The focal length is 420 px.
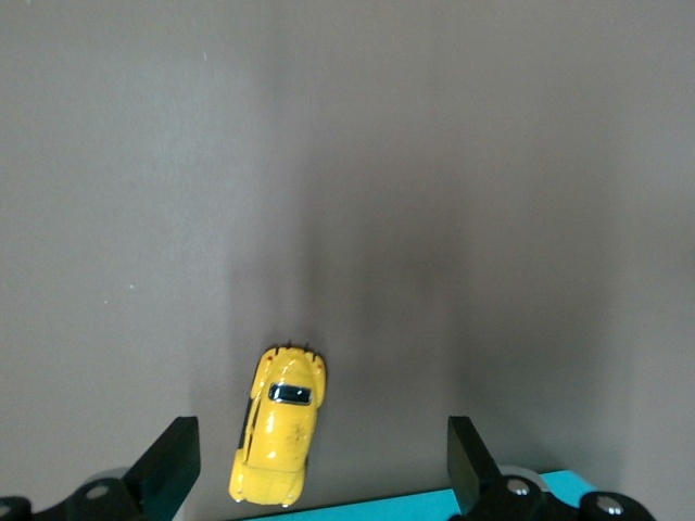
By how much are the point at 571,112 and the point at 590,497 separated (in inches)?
10.68

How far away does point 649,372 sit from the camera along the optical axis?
0.33m

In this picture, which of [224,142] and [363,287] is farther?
[363,287]

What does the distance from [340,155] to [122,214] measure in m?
0.14

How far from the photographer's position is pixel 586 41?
288 millimetres

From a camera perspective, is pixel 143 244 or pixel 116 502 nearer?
pixel 116 502

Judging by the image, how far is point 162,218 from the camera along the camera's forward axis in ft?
0.84

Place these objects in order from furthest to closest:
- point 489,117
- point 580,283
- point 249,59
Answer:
point 580,283
point 489,117
point 249,59

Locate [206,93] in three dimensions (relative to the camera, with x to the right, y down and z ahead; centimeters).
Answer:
(-8.6, -10.3, 25.1)

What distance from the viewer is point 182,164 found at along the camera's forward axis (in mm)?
254

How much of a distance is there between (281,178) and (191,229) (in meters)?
0.06

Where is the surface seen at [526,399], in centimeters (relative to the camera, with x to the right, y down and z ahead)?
(13.2, 10.1, 31.5)

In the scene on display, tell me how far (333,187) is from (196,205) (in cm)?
8.6

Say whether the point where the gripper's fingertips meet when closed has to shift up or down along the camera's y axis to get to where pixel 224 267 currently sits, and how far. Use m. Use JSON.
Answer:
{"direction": "up", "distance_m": 0.061}

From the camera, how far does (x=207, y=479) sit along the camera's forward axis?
0.927 ft

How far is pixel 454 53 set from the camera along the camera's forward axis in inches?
10.77

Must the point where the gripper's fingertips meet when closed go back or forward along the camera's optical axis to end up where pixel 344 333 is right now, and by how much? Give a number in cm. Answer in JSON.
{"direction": "forward", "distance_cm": 12.1}

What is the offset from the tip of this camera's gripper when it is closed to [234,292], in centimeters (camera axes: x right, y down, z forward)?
(-6.4, -4.5, 10.5)

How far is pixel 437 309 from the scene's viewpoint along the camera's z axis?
11.56 inches

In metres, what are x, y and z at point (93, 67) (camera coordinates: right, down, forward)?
(-0.148, -0.113, 0.239)

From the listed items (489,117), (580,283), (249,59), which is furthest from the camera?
(580,283)

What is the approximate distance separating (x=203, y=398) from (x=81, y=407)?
0.240 feet

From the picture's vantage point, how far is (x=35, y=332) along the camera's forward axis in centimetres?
25.1

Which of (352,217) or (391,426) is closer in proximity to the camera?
(352,217)

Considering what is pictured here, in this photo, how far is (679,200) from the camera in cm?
31.6

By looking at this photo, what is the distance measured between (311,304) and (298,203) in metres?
0.07

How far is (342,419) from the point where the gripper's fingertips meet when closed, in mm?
136
